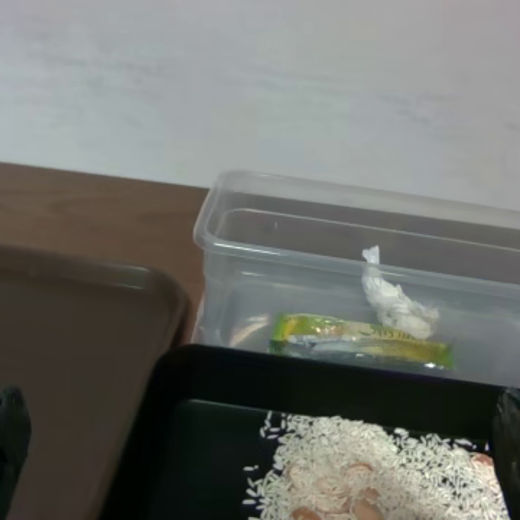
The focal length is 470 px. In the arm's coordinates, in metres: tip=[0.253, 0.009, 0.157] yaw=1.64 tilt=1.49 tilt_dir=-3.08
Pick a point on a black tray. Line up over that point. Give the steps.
Black tray: pixel (217, 387)
Spot straight below the gripper: below the picture
Error right in the picture ≈ -0.014 m
Error up in the picture ≈ 0.161 m
Picture right, in the arm's axes = (cos(yaw), sin(yaw)) = (cos(1.64), sin(1.64)) = (-0.069, 0.998)
Picture up, in the arm's axes = (-sin(yaw), cos(yaw)) = (-0.998, -0.069)
Move = error right × picture right + error up × picture up = -0.014 × (-0.069, 0.998) + 0.161 × (-0.998, -0.069) = (-0.160, -0.025) m
New position = tip + move = (0.253, 0.009) + (-0.160, -0.025) = (0.093, -0.016) m
Length of the move = √((-0.160)² + (-0.025)²) = 0.162 m
Lined up to begin with (within 0.02 m)? 0.162 ≥ 0.02, so no
